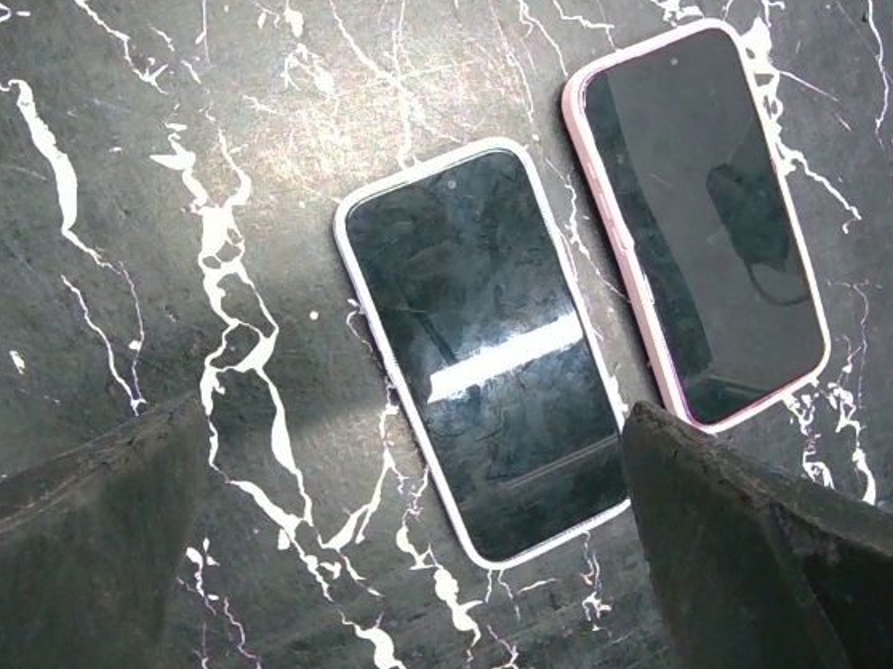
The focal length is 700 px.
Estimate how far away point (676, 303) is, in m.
0.267
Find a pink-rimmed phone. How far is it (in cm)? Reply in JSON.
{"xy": [703, 228], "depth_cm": 26.6}
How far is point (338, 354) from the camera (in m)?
0.251
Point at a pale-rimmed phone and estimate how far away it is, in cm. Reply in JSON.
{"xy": [487, 348], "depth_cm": 25.5}
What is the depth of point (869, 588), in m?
0.067
